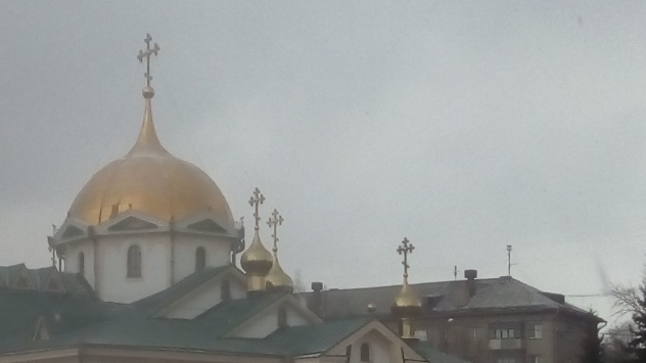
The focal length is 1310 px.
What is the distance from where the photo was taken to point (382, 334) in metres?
44.1

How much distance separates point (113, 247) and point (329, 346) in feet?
43.9

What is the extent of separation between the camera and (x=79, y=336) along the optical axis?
40786 millimetres

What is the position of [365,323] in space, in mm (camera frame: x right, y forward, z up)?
(1407, 43793, -4735)

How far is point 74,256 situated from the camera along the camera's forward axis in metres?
54.2

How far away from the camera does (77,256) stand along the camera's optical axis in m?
54.1

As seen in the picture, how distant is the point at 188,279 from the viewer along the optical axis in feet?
165

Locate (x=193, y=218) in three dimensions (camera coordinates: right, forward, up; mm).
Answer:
(-5217, 52779, -1477)

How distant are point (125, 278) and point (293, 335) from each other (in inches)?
394

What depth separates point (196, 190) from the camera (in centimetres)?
5374

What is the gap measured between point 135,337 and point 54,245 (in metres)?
15.5

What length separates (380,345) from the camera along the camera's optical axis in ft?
146

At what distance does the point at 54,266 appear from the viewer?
5470cm

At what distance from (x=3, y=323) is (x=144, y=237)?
8203 mm

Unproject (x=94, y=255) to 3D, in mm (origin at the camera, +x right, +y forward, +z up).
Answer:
(-9382, 53211, -3006)

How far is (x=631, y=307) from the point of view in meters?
56.5
